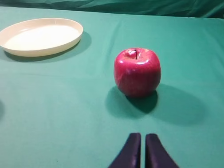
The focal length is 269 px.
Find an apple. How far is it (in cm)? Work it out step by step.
Position in the image: (137, 71)
Edges: (137, 48), (137, 97)
Size in the image = 97 - 48 = 49 px
True size: about 6.6 cm
Depth = focal length * true size / size in the image = 269 * 6.6 / 49 = 36.2 cm
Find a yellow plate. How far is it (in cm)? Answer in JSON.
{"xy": [44, 53], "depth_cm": 46.4}
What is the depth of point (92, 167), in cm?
27.1
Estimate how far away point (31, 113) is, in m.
0.337
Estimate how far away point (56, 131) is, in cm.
31.3
